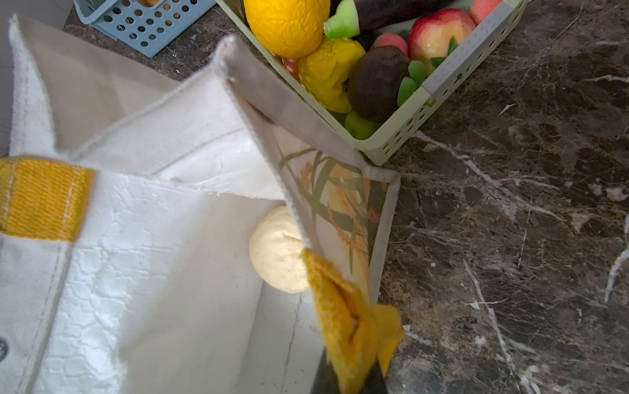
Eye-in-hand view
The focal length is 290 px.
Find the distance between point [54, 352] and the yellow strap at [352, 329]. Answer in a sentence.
The distance separating point [54, 352] and the yellow strap at [352, 329] is roughly 160 mm.

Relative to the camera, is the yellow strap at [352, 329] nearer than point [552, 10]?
Yes.

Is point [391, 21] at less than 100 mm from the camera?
No.

